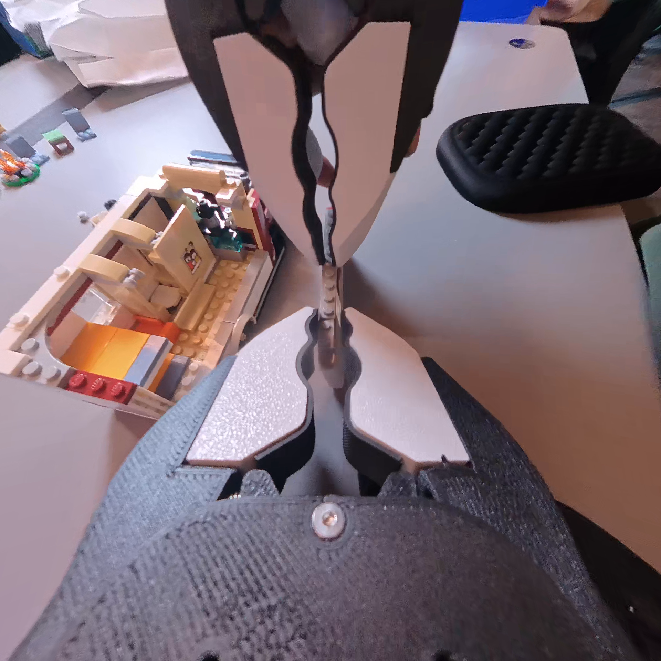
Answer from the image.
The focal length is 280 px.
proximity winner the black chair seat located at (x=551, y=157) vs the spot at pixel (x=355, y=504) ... The spot at pixel (x=355, y=504)
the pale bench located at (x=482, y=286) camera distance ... 19.5 centimeters
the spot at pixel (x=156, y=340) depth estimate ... 12.7 centimeters
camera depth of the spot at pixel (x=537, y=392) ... 15.9 centimeters
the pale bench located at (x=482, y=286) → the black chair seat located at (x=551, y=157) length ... 14.3 centimeters
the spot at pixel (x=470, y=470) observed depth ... 6.2 centimeters
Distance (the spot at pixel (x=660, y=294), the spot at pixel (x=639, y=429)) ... 9.1 centimeters
